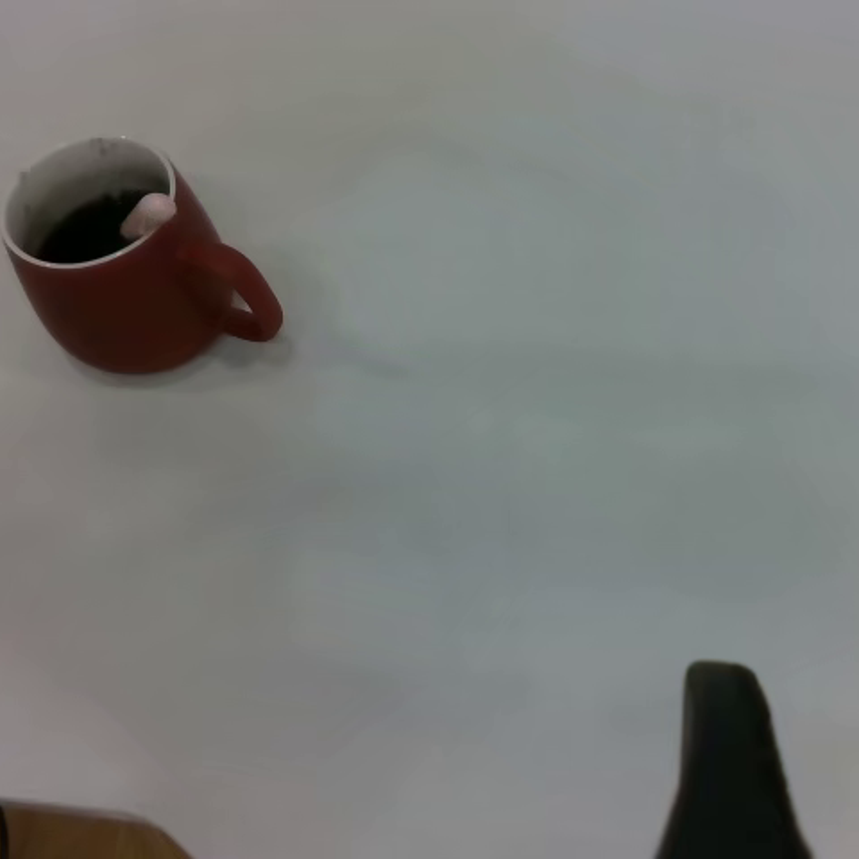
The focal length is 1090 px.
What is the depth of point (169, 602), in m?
0.50
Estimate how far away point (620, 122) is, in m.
0.64
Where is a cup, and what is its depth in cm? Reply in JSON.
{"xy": [126, 269], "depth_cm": 49.5}
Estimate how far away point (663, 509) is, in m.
0.52
